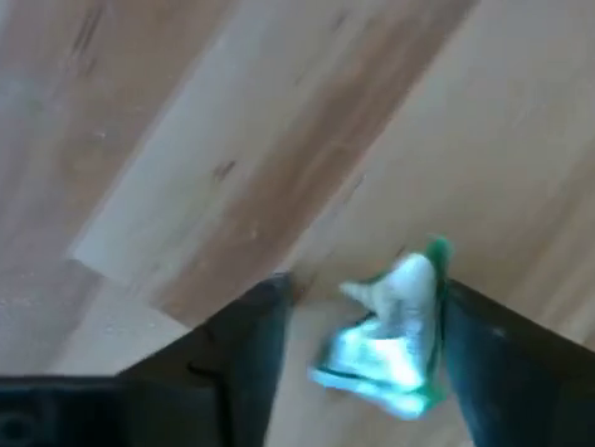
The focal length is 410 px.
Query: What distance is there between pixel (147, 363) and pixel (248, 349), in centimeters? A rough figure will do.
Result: 2 cm
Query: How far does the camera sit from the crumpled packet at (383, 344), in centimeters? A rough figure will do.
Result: Around 10 cm.
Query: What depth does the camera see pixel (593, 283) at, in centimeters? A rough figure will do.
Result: Depth: 11 cm.
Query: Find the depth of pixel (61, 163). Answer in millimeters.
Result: 99 mm or so.
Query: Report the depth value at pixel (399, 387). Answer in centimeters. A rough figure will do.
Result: 10 cm.
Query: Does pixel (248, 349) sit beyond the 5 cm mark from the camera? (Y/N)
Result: Y
